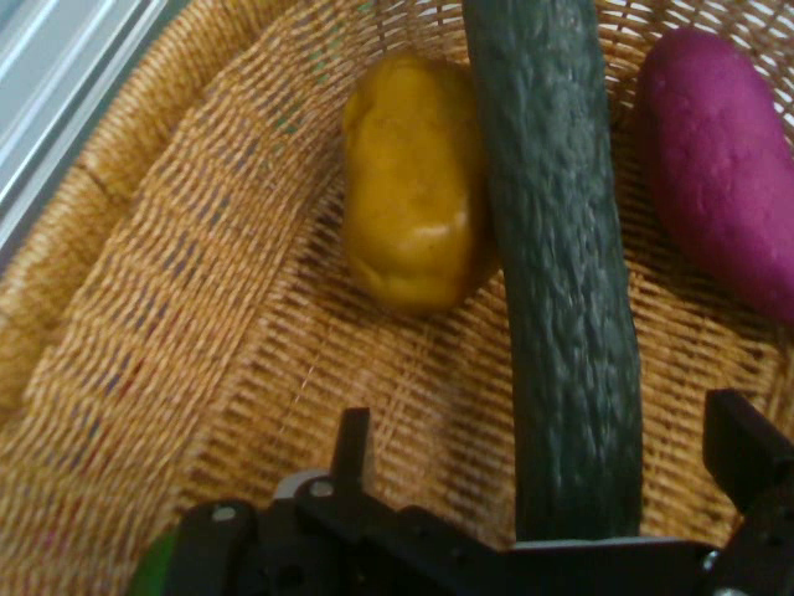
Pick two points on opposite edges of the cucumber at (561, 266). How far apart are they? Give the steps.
Real size ≈ 3.1 cm
Opposite edges: (505, 272), (623, 260)
Size in pixels = √((623 - 505)² + (272 - 260)²) = 119 px
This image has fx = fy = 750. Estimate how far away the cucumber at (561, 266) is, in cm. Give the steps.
Depth = focal length · real size / size in pixels = 750 · 3.1 / 119 = 19.5 cm
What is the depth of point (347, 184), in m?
0.23
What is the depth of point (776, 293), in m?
0.23
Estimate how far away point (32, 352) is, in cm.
22.4
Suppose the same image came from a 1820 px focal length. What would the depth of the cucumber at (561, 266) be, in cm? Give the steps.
Depth = focal length · real size / size in pixels = 1820 · 3.1 / 119 = 47.4 cm
